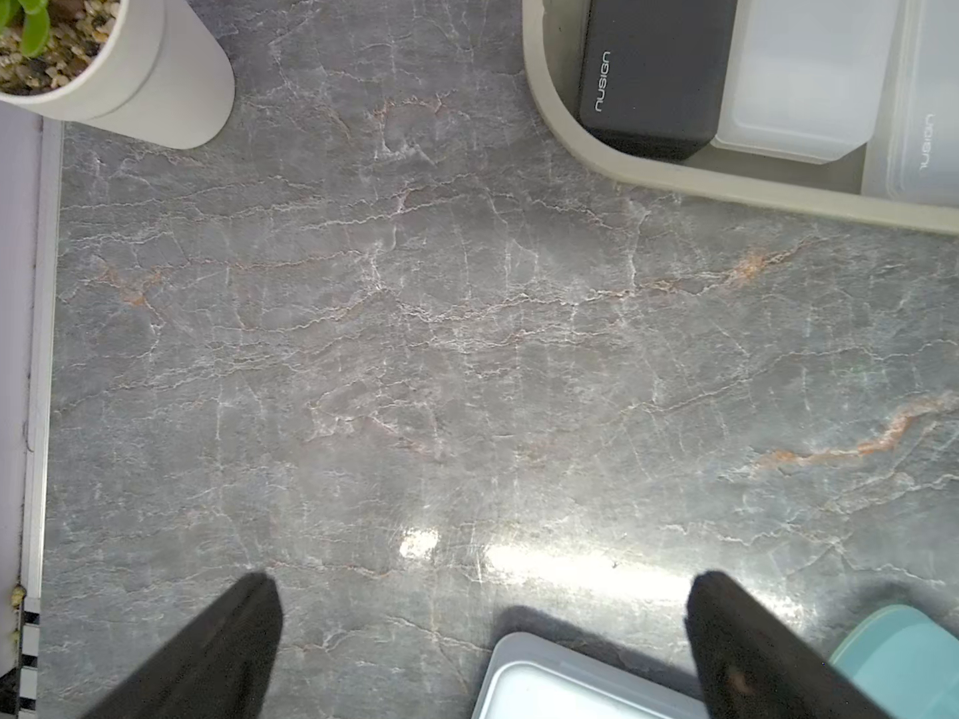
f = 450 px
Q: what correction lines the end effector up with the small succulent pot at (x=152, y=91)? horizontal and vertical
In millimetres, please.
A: 152 millimetres to the left, 92 millimetres up.
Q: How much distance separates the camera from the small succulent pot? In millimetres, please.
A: 211 millimetres.
